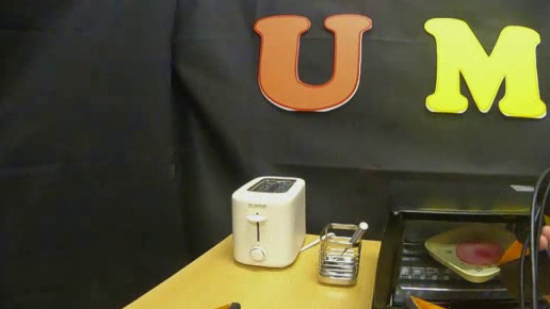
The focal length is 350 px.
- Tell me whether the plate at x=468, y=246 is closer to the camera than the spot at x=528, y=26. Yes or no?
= Yes.
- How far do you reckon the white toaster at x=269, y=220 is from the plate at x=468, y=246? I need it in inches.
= 14
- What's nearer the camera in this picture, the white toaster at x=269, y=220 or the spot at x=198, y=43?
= white toaster at x=269, y=220
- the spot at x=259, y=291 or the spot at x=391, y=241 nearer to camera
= spot at x=391, y=241
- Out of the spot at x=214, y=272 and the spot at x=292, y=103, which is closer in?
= spot at x=214, y=272
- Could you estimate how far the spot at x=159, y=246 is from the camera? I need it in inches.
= 34
